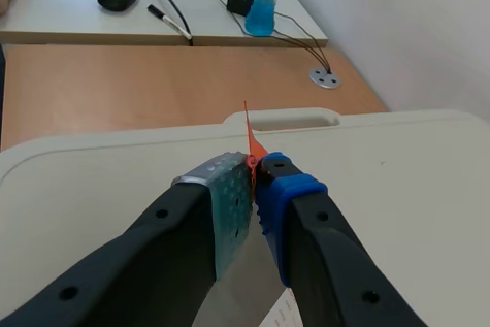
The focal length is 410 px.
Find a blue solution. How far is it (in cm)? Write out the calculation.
Position in the image: (260, 20)
Opposite edges: (248, 14), (274, 16)
Size in pixels = sqrt((274 - 248)^2 + (16 - 14)^2) = 26 px
True size ≈ 5.8 cm
Distance from the camera = focal length * true size / size in pixels = 410 * 5.8 / 26 = 91.5 cm
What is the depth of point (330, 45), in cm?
102.8
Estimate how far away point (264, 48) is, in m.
0.924
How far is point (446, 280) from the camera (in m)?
0.329
